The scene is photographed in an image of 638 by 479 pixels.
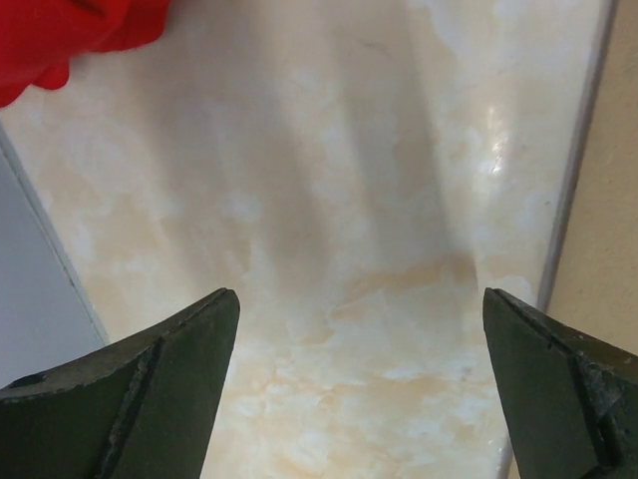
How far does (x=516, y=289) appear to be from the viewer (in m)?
0.15

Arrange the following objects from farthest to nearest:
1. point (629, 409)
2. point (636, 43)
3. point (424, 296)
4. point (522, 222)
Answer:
point (424, 296) > point (522, 222) > point (636, 43) > point (629, 409)

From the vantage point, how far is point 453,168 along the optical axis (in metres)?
0.14

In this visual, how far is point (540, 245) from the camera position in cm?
14.3

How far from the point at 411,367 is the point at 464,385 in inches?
0.91

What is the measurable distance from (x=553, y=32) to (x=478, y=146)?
0.04 metres

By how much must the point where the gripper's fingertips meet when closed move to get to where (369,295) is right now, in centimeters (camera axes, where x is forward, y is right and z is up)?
(2.0, 0.6, -0.3)

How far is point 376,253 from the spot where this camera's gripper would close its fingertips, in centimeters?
2.0

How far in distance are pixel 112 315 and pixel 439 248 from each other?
0.15m

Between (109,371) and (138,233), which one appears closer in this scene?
(109,371)

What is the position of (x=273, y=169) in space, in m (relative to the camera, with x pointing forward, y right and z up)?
(0.159, -0.016, 0.025)

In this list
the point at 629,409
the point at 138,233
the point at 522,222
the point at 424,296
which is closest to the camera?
the point at 629,409

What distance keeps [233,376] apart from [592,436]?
15.9 cm

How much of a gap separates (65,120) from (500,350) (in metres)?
0.18

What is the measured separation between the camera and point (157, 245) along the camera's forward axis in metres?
0.18

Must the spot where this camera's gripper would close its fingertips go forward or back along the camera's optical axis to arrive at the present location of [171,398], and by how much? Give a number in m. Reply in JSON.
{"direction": "back", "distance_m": 0.048}

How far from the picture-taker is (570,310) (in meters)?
0.15

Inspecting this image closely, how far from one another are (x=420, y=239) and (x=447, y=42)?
0.07 meters

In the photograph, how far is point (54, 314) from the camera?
0.21 metres

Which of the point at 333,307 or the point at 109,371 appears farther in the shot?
the point at 333,307

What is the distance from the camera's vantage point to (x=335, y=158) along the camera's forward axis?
151 millimetres

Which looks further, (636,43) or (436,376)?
(436,376)

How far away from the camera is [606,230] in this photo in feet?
0.44

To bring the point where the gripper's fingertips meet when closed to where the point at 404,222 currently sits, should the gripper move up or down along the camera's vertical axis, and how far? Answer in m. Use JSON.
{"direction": "up", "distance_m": 0.026}

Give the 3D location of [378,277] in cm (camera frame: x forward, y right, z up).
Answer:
(16.4, 2.3, -1.5)

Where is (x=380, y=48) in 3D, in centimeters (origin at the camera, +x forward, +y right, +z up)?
(13.4, 1.9, 6.0)

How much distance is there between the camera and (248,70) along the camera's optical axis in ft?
0.48
